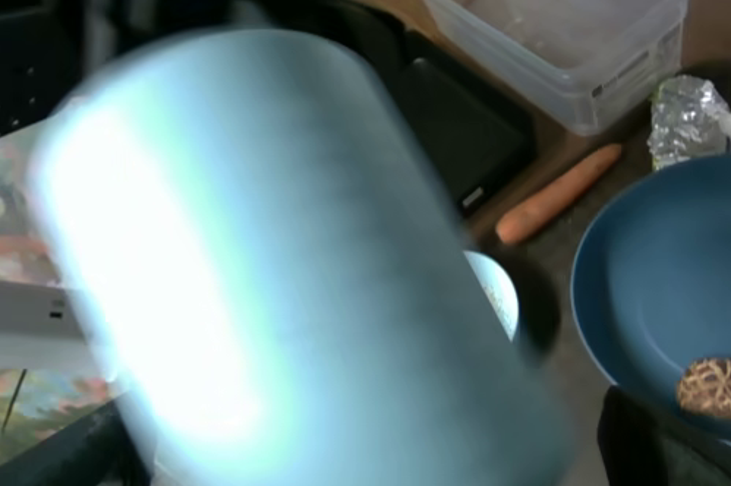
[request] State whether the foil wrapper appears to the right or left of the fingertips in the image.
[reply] right
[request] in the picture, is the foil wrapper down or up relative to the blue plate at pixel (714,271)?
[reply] up
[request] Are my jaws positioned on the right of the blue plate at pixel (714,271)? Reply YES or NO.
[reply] NO.
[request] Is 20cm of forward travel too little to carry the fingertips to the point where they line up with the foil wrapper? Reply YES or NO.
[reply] YES.
